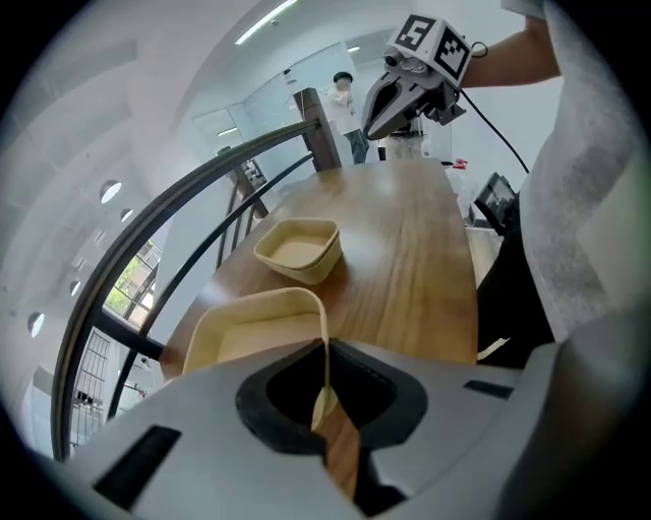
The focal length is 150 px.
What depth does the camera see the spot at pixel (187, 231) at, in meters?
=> Around 1.549 meters
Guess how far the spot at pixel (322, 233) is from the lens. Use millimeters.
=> Around 323 millimeters
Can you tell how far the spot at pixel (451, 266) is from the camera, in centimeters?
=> Around 21.0 centimeters
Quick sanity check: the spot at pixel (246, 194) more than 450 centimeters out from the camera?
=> Nope
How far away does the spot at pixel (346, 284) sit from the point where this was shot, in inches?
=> Around 10.0 inches
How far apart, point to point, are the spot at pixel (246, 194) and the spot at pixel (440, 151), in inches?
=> Around 121.1 inches
